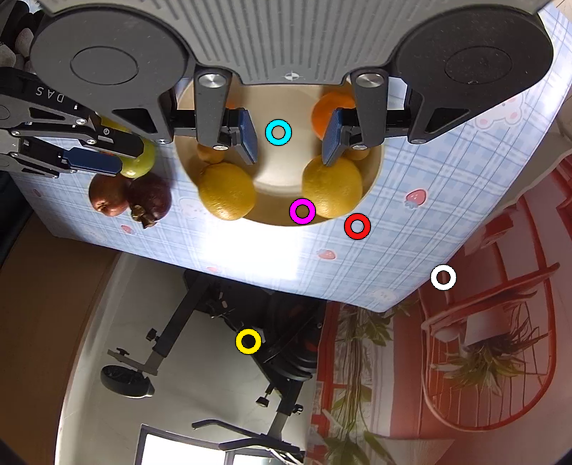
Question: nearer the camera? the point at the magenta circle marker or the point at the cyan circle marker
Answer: point at the cyan circle marker

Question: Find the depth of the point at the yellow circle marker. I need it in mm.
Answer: 1041

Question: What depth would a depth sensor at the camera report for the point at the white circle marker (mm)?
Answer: 742

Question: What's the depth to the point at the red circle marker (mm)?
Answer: 339

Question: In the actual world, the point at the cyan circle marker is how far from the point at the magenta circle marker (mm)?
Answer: 97

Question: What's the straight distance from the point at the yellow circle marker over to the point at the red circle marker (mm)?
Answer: 892

